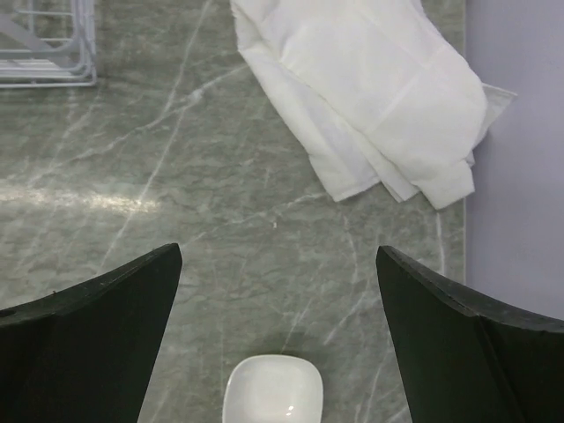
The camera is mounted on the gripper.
Give me the depth of the small white square dish at pixel (271, 389). Report lengths in inches. Answer in a sentence.

Its depth is about 15.6 in.

Are my fingertips within 8.4 in of the white cloth at pixel (370, 97)?

nope

Relative to where the hand is now, is the small white square dish at pixel (271, 389) left or right? Tell me briefly.

Easy: left.

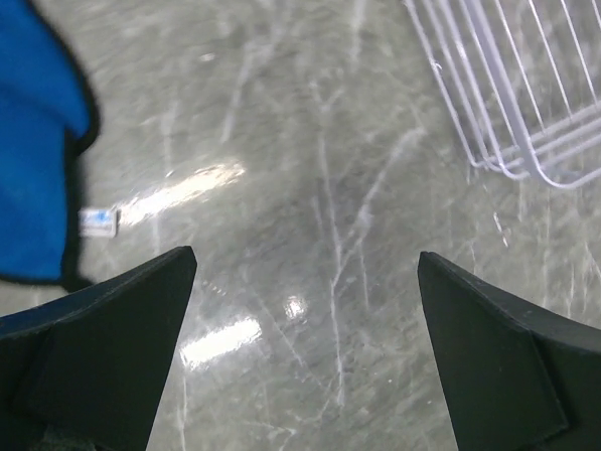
Give me the depth of the blue cloth at pixel (35, 139). Report lengths in inches. Answer in a sentence.

Its depth is about 10.7 in.

Relative to where the hand is now, is the blue cloth at pixel (35, 139) left or right? Tell me briefly.

Easy: left.

